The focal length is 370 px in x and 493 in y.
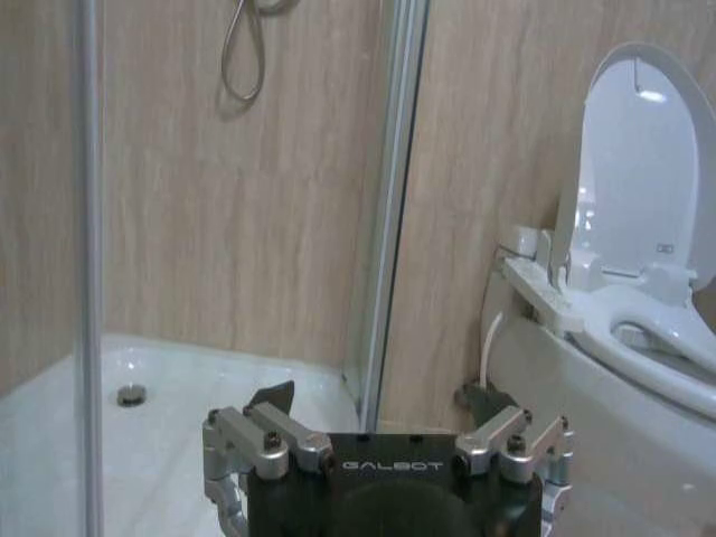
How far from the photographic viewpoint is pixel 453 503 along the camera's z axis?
0.403 feet

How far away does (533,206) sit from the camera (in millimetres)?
1204

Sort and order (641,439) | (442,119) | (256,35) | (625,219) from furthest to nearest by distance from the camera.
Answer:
(442,119), (256,35), (625,219), (641,439)

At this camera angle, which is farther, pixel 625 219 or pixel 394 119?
pixel 625 219

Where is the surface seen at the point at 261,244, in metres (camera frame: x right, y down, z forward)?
(-0.314, -0.067, 1.128)

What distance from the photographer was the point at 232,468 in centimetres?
16.3

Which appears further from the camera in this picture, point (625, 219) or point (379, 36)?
point (379, 36)

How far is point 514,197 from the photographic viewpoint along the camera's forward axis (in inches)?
47.03

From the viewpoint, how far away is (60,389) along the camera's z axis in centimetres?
88.7

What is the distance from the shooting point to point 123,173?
106.0 cm

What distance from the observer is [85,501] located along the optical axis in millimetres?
441

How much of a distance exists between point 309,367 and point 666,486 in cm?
88.7

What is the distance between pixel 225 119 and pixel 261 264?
33.6 centimetres

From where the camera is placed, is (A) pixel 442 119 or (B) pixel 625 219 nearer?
(B) pixel 625 219

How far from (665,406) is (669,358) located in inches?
11.54

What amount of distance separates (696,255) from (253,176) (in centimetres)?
121.3

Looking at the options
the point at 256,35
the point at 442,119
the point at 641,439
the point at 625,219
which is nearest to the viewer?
the point at 641,439

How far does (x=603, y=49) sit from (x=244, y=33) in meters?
1.106

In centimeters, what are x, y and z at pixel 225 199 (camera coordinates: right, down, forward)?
(-41.5, -16.6, 110.2)

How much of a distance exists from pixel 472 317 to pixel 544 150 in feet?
1.528

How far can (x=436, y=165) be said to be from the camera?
1.160 m

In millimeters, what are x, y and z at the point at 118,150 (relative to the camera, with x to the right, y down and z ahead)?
(-706, -266, 1051)

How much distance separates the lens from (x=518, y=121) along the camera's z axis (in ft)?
3.827
